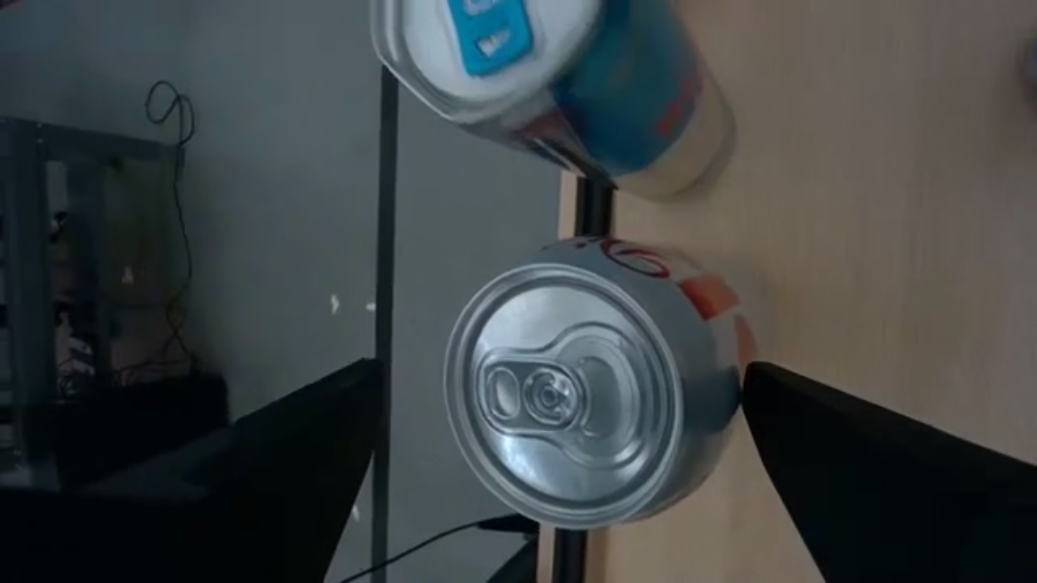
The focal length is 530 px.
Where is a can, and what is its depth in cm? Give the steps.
Location: (603, 347)
Edges: (548, 522), (633, 243)
Apparent size = sqrt((633 - 548)^2 + (522 - 243)^2) = 292 px
True size: about 5.6 cm
Depth = focal length * true size / apparent size = 530 * 5.6 / 292 = 10.2 cm
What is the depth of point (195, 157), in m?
2.099
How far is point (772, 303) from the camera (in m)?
0.188
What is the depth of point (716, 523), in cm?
20.3
